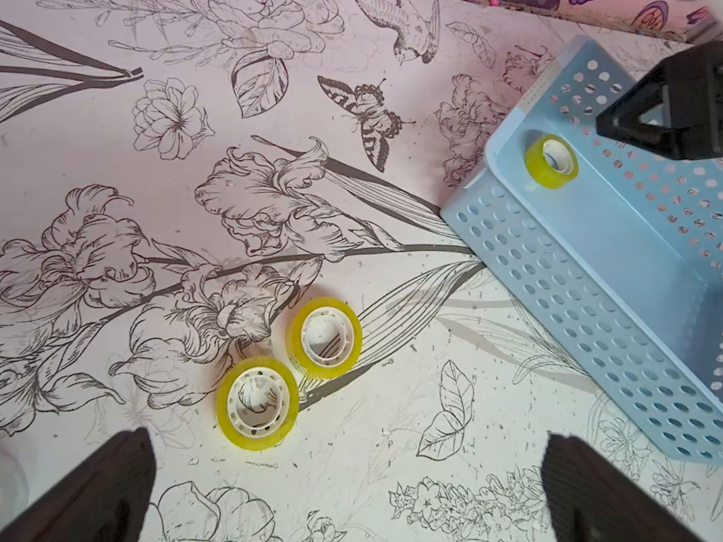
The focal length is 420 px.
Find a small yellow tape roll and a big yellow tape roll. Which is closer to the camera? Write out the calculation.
Small yellow tape roll: pixel (551, 160), depth ≈ 41.7 cm
Big yellow tape roll: pixel (260, 391), depth ≈ 26.1 cm
Compare the depths: 26.1 < 41.7
Closer: big yellow tape roll
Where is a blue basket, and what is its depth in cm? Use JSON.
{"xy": [647, 261], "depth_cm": 42.0}
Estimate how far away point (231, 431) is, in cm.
23.2
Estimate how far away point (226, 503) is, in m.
0.235
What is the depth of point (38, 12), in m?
0.306
